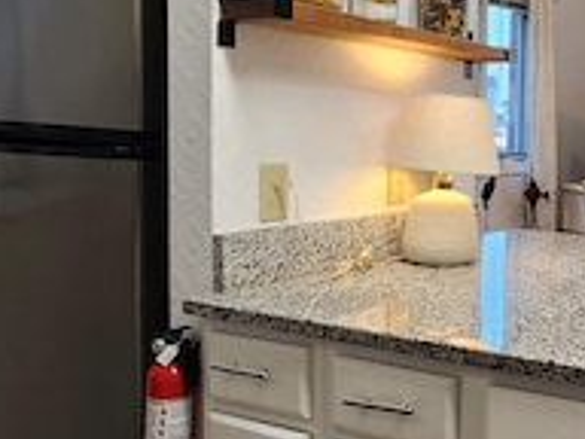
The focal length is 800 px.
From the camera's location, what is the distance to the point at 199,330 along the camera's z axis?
166cm

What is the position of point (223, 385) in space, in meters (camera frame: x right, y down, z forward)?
(-0.10, 0.29, 1.57)

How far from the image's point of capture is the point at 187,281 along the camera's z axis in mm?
1682

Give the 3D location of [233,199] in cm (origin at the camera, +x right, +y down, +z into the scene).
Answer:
(-9, -4, 164)

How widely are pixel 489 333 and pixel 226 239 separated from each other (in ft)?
1.89

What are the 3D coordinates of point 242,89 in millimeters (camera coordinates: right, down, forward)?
(-76, -248, 1638)

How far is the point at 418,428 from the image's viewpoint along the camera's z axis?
1.27m

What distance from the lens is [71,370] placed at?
1967mm

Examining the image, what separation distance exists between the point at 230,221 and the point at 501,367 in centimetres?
66

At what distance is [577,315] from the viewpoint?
1316mm

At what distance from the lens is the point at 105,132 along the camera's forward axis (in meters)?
1.82

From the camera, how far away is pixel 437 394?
4.07 ft

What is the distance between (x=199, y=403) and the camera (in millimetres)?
1646

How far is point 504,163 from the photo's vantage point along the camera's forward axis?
422 centimetres
